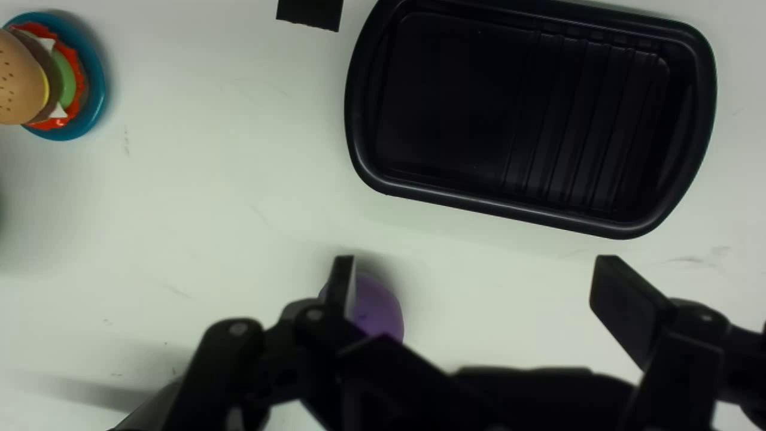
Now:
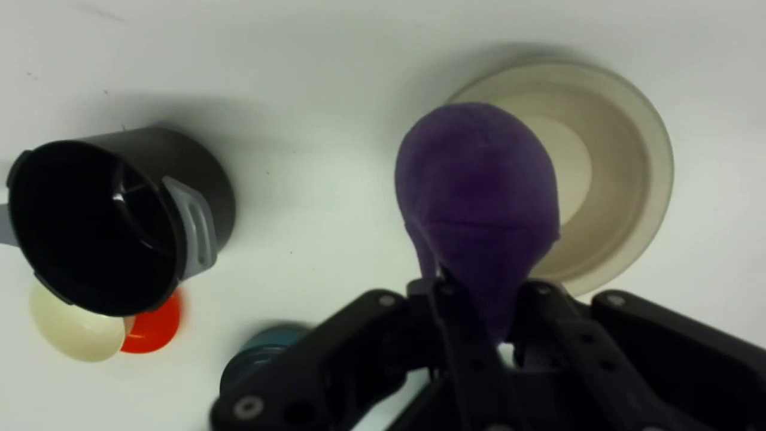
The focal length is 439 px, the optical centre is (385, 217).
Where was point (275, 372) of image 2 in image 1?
on the gripper
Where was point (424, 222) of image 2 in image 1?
moved
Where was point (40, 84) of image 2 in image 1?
[115, 330]
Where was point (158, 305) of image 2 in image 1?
out of view
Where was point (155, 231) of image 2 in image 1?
out of view
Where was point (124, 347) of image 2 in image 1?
out of view
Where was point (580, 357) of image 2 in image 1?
on the gripper
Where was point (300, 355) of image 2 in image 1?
on the gripper
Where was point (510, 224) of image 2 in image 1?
moved
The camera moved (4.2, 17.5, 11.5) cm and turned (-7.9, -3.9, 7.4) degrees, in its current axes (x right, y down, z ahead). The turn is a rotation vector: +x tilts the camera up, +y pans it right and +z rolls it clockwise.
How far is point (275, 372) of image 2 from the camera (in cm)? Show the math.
Match in image 1: it moves with the camera, so can't triangulate
Estimated depth ≈ 9.4 cm
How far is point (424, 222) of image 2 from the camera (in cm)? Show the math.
Match in image 1: it moved, so can't triangulate
Estimated depth ≈ 14.1 cm
